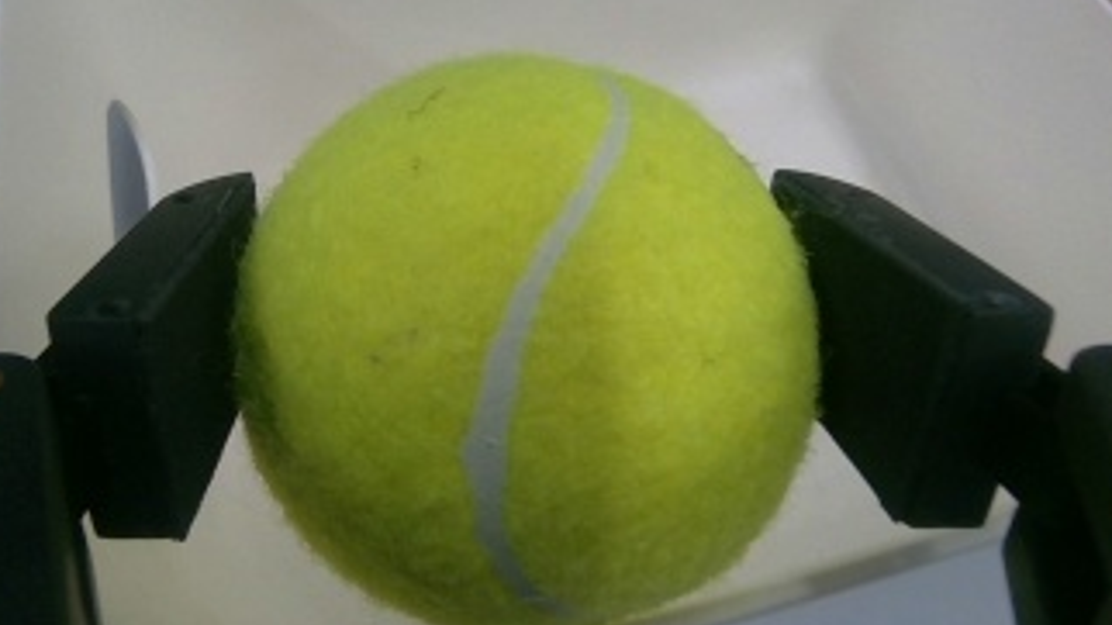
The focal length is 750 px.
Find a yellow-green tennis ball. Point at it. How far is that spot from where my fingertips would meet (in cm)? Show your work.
Where the fingertips would meet: at (517, 281), depth: about 11.2 cm
Yellow-green tennis ball: at (526, 319), depth: about 6.8 cm
Ahead = object depth - fingertip depth = 6.8 - 11.2 = -4.4 cm
Right of the fingertips: about -0.3 cm
Down from the fingertips: about 0.1 cm
Distance = sqrt(ahead^2 + right^2 + down^2) = sqrt((-4.4)^2 + (-0.3)^2 + 0.1^2) = 4.4 cm
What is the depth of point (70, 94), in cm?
14.6
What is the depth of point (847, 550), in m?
0.22
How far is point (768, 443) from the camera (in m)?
0.07
